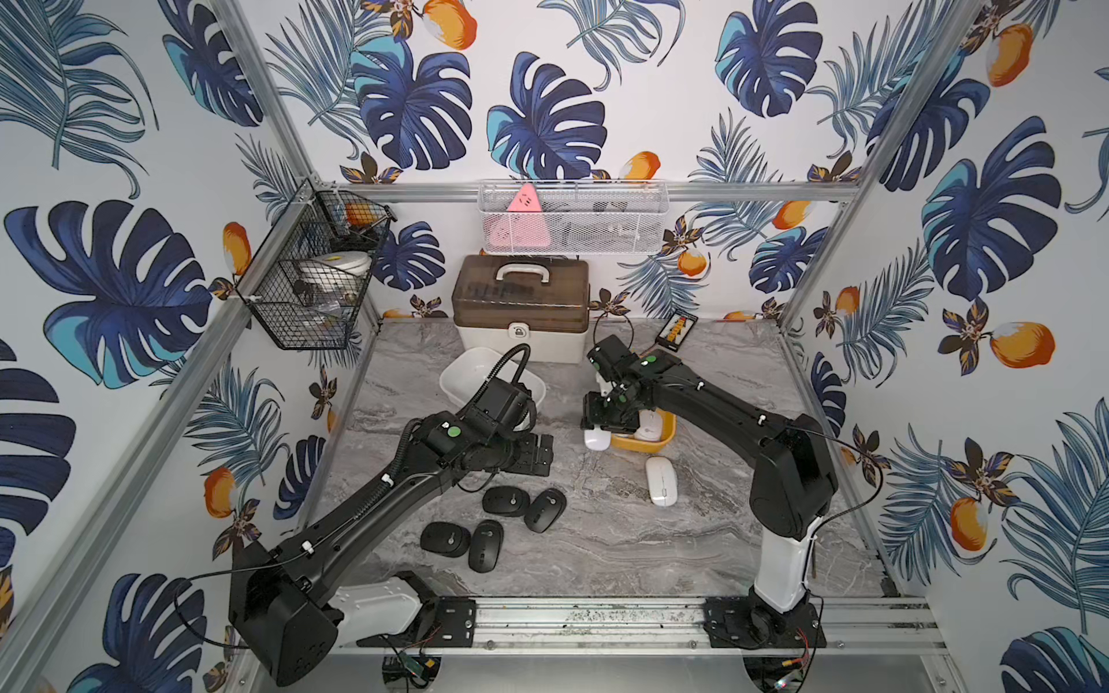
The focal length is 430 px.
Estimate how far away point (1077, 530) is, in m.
0.548
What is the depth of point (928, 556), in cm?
78.1
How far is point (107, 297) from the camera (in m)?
0.527
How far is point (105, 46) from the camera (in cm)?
53.2
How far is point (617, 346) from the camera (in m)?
0.729
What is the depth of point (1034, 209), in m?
0.608
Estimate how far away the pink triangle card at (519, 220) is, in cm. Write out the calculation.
Real size: about 11.9 cm
Endpoints: (519, 190), (519, 249)
Size in the image = 249 - 190 = 59 px
Distance = focal length * real size / size in the image = 430 * 11.9 / 59 = 86.7 cm
